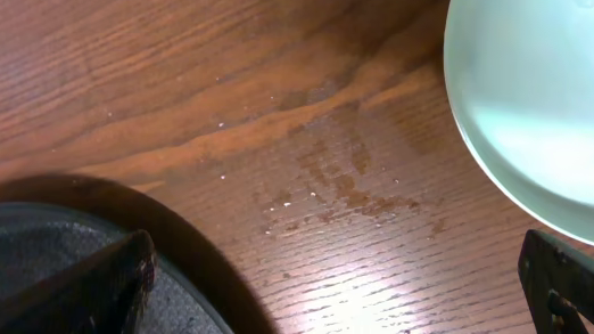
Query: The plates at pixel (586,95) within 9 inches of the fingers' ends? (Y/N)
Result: Y.
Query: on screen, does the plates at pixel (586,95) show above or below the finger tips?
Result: Above.
